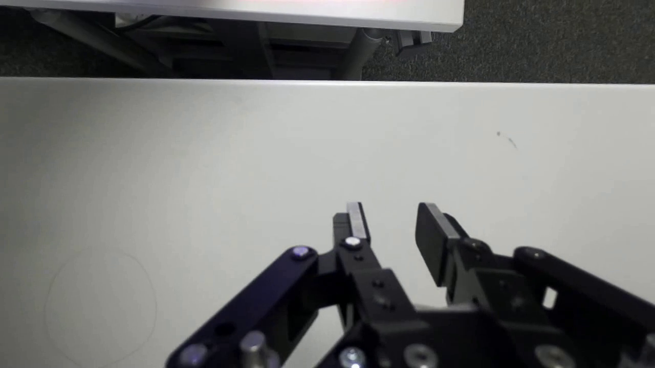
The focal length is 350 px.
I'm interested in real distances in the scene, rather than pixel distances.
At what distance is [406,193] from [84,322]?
26.4 cm

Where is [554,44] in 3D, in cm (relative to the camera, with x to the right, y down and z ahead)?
(80.5, -48.1, 121.2)

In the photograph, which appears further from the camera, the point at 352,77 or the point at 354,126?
the point at 352,77

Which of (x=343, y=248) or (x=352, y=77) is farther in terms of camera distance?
(x=352, y=77)

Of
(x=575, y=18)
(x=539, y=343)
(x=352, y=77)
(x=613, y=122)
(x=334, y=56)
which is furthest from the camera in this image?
(x=575, y=18)

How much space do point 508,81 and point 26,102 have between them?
131.7 centimetres

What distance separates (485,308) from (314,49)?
96.6 cm

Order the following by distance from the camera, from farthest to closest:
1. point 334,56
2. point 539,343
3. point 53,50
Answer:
point 53,50
point 334,56
point 539,343

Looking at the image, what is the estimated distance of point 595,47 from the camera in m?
1.226

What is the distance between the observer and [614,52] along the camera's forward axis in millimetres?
1234

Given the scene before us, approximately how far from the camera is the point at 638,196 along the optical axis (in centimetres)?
28.6

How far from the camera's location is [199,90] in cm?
25.5

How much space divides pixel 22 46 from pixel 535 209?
57.08 inches

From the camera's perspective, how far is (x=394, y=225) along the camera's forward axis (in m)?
0.274

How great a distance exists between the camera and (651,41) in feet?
4.092

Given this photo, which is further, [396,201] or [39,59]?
[39,59]

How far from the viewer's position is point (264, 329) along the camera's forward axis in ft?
0.293

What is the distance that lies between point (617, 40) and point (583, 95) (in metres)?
1.340

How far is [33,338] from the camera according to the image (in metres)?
0.263

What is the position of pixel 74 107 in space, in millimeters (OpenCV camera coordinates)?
(-177, -55, 250)

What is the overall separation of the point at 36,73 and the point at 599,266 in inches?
57.44

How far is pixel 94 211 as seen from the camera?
0.846ft

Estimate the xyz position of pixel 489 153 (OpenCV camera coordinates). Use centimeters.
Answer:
(13.1, -2.4, 27.4)
